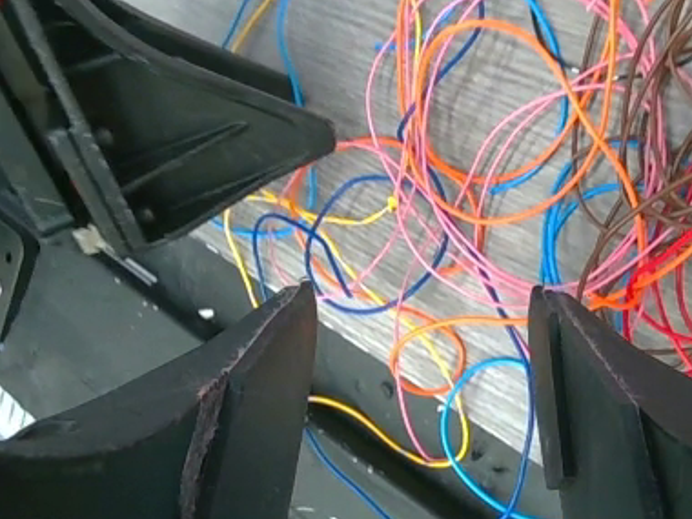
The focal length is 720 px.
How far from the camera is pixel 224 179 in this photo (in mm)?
257

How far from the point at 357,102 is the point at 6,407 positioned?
0.28 meters

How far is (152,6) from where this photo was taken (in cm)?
35.6

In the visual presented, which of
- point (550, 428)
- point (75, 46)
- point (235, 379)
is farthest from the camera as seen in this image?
point (75, 46)

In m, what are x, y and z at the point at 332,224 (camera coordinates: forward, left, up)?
(0.304, 0.005, 0.015)

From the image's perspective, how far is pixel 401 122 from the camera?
27.7cm

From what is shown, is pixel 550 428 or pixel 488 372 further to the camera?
pixel 488 372

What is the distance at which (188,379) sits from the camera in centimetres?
9.7

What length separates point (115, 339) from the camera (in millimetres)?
381

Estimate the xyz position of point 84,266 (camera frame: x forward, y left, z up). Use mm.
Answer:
(394, 136, -3)

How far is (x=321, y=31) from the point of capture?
300 mm

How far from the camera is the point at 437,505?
0.948 ft

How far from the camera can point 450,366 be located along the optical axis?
277 millimetres

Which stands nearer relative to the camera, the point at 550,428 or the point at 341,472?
the point at 550,428

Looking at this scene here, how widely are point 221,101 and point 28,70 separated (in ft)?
0.19

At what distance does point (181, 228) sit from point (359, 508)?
141 millimetres

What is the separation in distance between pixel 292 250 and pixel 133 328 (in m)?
0.11

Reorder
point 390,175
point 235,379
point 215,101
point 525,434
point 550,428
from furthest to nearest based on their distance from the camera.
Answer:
point 390,175 > point 525,434 > point 215,101 > point 550,428 > point 235,379

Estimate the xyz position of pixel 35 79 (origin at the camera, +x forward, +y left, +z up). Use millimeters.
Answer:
(215, 89, 52)

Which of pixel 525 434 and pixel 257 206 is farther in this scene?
pixel 257 206

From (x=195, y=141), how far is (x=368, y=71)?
8.2cm

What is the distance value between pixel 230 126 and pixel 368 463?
15.0 centimetres

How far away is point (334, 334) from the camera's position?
1.027 ft
